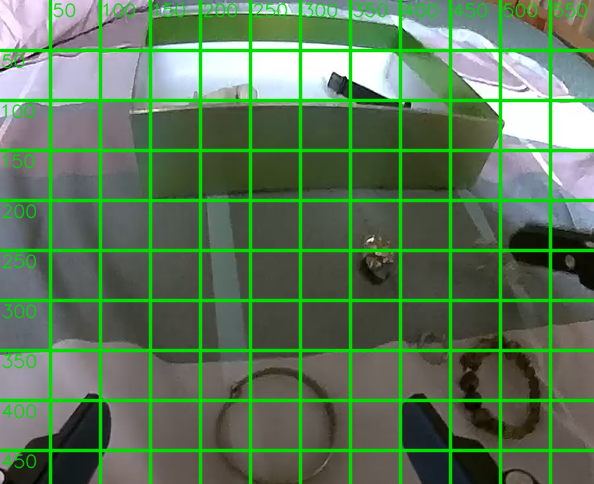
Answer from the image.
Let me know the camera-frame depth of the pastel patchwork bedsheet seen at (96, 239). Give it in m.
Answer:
0.235 meters
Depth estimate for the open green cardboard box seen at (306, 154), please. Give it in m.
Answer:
0.267 meters
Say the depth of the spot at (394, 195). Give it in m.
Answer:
0.306 meters
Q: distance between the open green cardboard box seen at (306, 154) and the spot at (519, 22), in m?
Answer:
1.408 meters
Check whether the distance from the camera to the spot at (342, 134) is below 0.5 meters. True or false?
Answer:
true
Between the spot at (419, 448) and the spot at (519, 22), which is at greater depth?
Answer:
the spot at (519, 22)
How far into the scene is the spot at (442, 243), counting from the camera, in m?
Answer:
0.281 meters
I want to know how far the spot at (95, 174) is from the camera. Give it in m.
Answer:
0.275 meters
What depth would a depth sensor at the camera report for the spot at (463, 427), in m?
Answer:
0.190 meters
